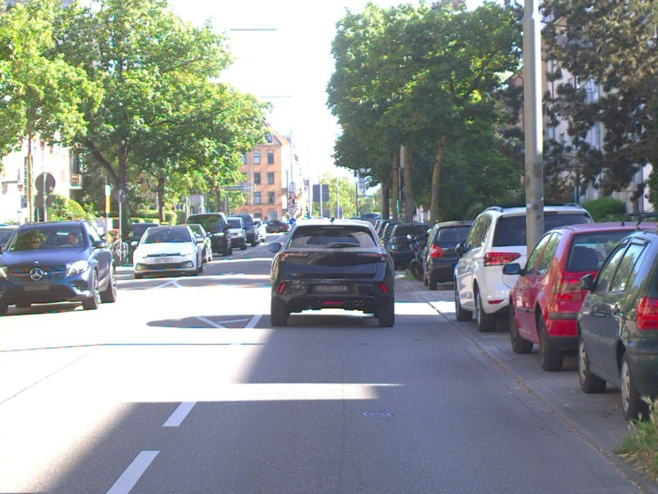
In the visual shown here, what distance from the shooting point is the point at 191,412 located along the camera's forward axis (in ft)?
49.9

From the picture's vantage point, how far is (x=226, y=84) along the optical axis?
74340 millimetres

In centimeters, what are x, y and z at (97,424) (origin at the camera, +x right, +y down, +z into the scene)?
(-174, 133, 1424)

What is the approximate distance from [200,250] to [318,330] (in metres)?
26.8

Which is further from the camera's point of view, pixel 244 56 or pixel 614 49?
pixel 244 56

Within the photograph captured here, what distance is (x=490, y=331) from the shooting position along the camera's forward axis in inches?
1026

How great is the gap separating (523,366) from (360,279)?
6389mm

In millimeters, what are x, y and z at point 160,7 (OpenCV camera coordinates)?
(-6668, -9420, 74915)

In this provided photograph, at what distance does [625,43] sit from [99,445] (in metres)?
37.1

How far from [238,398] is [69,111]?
37086 millimetres

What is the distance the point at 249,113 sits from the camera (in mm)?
76066

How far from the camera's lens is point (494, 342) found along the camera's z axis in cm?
2358

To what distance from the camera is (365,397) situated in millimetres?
16506

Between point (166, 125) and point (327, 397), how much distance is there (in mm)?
57214

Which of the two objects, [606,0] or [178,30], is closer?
[606,0]

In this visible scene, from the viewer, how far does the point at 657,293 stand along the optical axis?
13327 mm

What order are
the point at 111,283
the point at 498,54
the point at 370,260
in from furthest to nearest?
the point at 498,54 → the point at 111,283 → the point at 370,260

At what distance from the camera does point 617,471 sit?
11.7 m

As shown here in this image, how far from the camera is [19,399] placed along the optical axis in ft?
53.7

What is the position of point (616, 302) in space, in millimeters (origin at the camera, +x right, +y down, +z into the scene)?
(2264, 430, 14840)

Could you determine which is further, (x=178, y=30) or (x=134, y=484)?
(x=178, y=30)

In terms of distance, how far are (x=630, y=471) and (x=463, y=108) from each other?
3586cm

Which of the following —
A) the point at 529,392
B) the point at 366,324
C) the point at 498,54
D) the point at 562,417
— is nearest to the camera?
the point at 562,417
